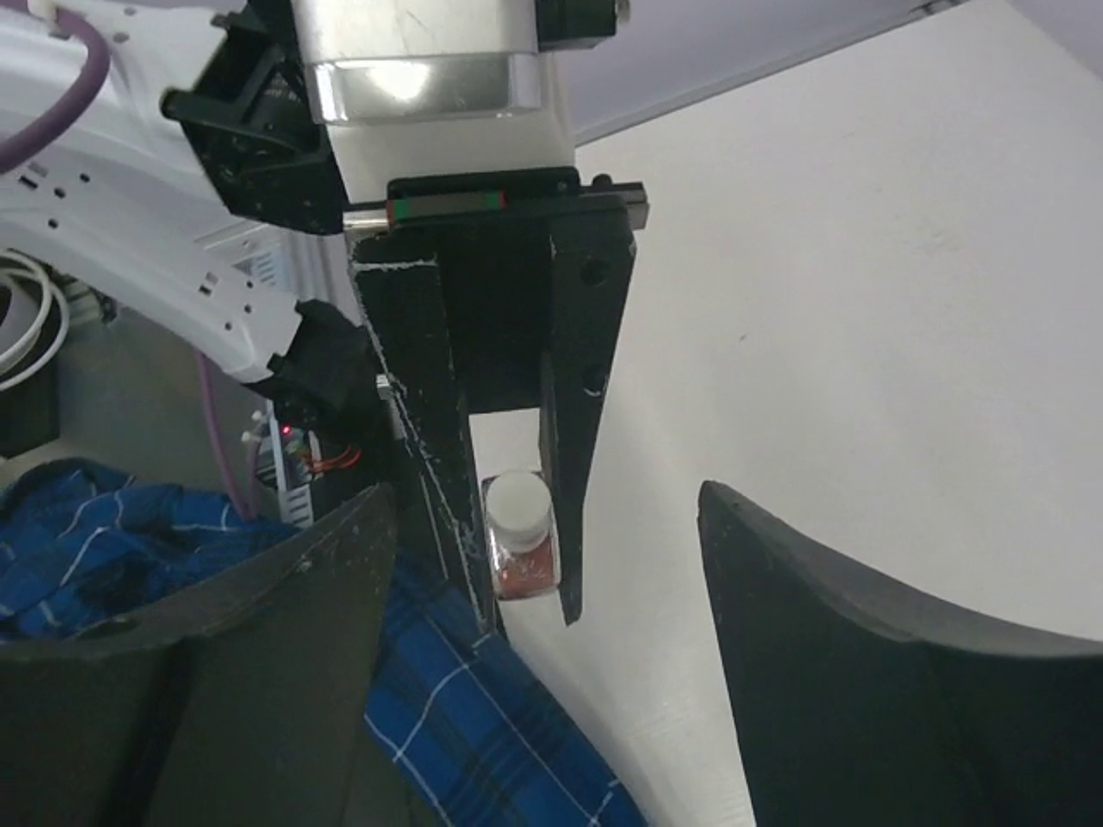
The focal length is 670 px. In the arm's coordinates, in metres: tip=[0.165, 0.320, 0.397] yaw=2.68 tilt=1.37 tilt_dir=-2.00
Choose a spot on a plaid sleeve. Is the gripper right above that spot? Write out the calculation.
Plaid sleeve: at (476, 733)
Going straight down, the gripper lands at: (559, 526)
Error right in the image ~ -0.102 m
Error up in the image ~ -0.032 m
Image right, in the arm's axes = (cos(yaw), sin(yaw)) = (cos(2.68), sin(2.68)) = (-0.895, 0.445)
Image up, in the arm's axes = (-sin(yaw), cos(yaw)) = (-0.445, -0.895)
Move = error right * image right + error up * image up = -0.102 * (-0.895, 0.445) + (-0.032) * (-0.445, -0.895) = (0.106, -0.017) m
Goal = tip + move = (0.165, 0.320) + (0.106, -0.017) = (0.271, 0.303) m
Distance to move = sqrt(0.106**2 + (-0.017)**2) = 0.107 m
Lined up (within 0.02 m)? 0.107 >= 0.02, so no
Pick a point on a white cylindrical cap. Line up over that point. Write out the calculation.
White cylindrical cap: at (519, 498)
Going straight down, the gripper lands at: (559, 526)
Error right in the image ~ -0.008 m
Error up in the image ~ 0.006 m
Image right, in the arm's axes = (cos(yaw), sin(yaw)) = (cos(2.68), sin(2.68)) = (-0.895, 0.445)
Image up, in the arm's axes = (-sin(yaw), cos(yaw)) = (-0.445, -0.895)
Move = error right * image right + error up * image up = -0.008 * (-0.895, 0.445) + 0.006 * (-0.445, -0.895) = (0.004, -0.009) m
Goal = tip + move = (0.165, 0.320) + (0.004, -0.009) = (0.169, 0.311) m
Distance to move = sqrt(0.004**2 + (-0.009)**2) = 0.010 m
Lined up before the move (within 0.02 m)? 0.010 < 0.02, so yes
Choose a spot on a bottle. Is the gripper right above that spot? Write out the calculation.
Bottle: at (523, 538)
Going straight down, the gripper lands at: (559, 526)
Error right in the image ~ -0.010 m
Error up in the image ~ 0.000 m
Image right, in the arm's axes = (cos(yaw), sin(yaw)) = (cos(2.68), sin(2.68)) = (-0.895, 0.445)
Image up, in the arm's axes = (-sin(yaw), cos(yaw)) = (-0.445, -0.895)
Move = error right * image right + error up * image up = -0.010 * (-0.895, 0.445) + 0.000 * (-0.445, -0.895) = (0.009, -0.004) m
Goal = tip + move = (0.165, 0.320) + (0.009, -0.004) = (0.174, 0.316) m
Distance to move = sqrt(0.009**2 + (-0.004)**2) = 0.010 m
Lined up (within 0.02 m)? 0.010 < 0.02, so yes
